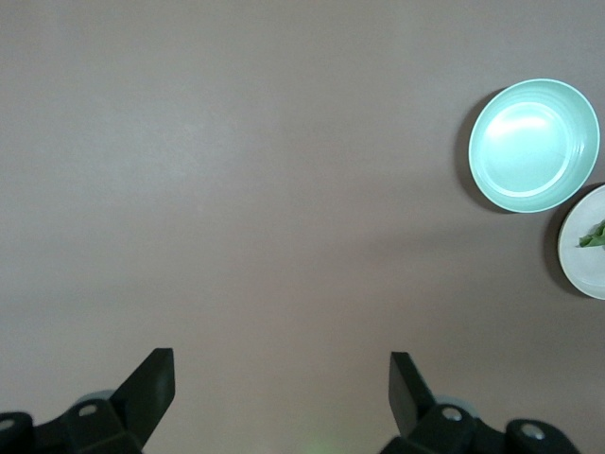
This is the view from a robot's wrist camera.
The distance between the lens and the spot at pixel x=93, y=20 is 54.1cm.
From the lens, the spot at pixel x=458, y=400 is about 65.5cm away.
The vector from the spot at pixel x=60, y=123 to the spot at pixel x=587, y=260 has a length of 88.0cm.
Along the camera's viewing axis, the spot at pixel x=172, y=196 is 58.9cm out.
